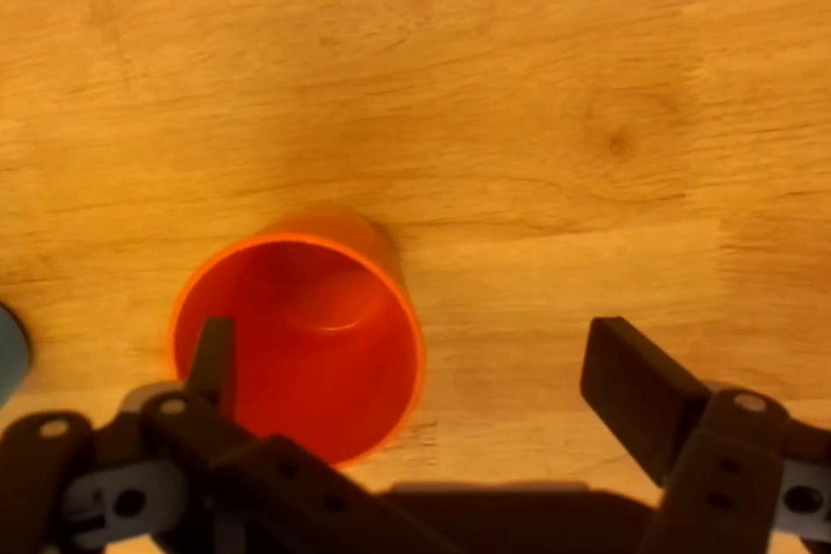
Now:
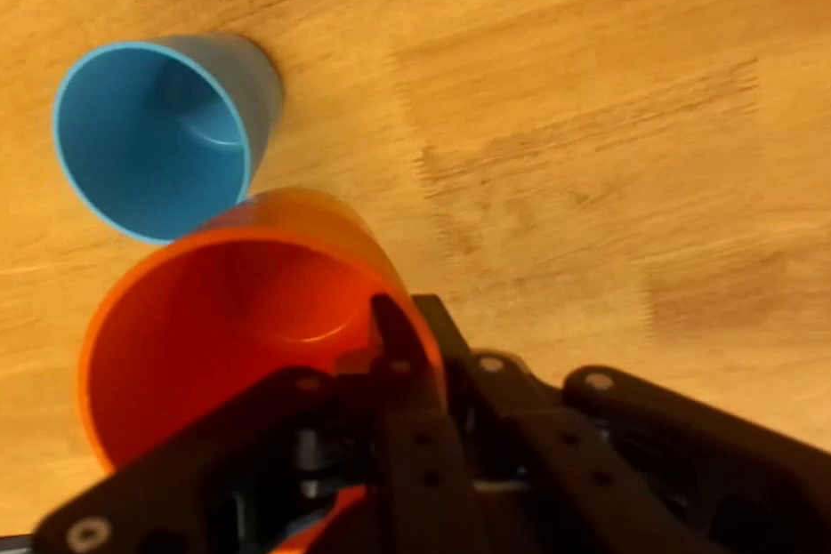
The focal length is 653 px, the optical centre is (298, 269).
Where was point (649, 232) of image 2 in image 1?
hidden
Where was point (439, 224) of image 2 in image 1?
hidden
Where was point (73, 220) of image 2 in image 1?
out of view
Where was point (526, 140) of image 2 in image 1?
hidden
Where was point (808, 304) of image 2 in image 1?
out of view
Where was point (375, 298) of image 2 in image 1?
moved
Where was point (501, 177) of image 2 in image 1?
hidden
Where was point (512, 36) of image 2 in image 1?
hidden
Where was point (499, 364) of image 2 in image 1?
on the gripper
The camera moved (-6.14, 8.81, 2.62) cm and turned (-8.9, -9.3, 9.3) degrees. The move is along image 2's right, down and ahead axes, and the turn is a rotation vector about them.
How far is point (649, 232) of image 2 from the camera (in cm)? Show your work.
In image 1: hidden, so can't triangulate
Depth ~ 28.6 cm
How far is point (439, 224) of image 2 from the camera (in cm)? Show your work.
In image 1: hidden, so can't triangulate
Depth ~ 31.0 cm
